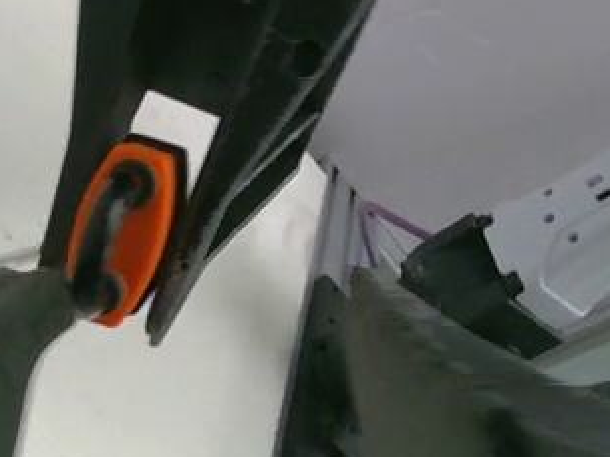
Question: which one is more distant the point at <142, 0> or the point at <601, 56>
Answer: the point at <601, 56>

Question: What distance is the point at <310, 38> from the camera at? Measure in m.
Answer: 0.177 m

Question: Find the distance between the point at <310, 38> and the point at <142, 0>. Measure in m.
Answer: 0.041 m

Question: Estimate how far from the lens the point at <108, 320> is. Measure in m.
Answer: 0.179 m

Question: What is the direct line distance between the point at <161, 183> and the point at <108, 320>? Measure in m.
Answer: 0.035 m

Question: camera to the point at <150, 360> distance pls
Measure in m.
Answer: 0.380 m

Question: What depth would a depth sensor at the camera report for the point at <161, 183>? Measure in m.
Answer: 0.173 m

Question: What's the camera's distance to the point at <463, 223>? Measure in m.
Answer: 0.482 m

